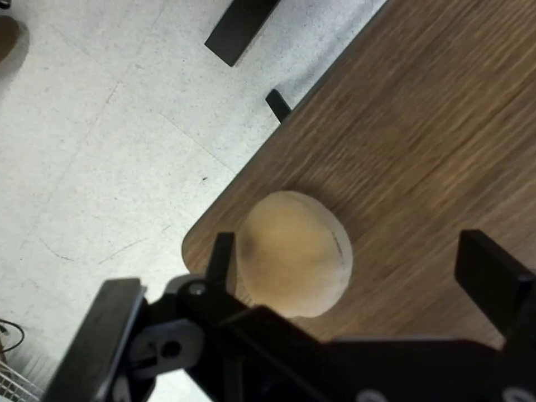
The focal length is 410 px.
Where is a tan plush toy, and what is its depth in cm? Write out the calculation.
Position in the image: (295, 258)
Endpoints: (239, 230), (348, 280)
Apparent size = sqrt((348 - 239)^2 + (280 - 230)^2) = 120 px
True size: about 4.7 cm
Depth = focal length * true size / apparent size = 410 * 4.7 / 120 = 16.1 cm
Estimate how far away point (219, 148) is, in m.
0.948
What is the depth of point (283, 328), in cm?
9.0
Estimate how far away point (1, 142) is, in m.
1.033
